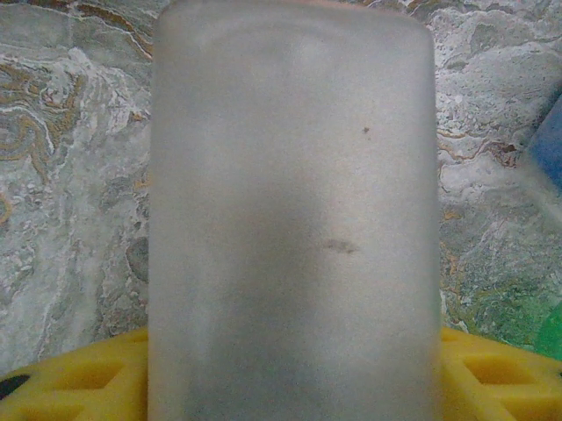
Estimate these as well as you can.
distance the point at x=248, y=396 to the point at x=83, y=247 (inches): 2.8
depth reading for the frosted white plastic bottle at pixel x=294, y=202 (inches): 2.4
the point at x=8, y=264 distance from the frosted white plastic bottle at pixel x=294, y=202 (inches): 3.4
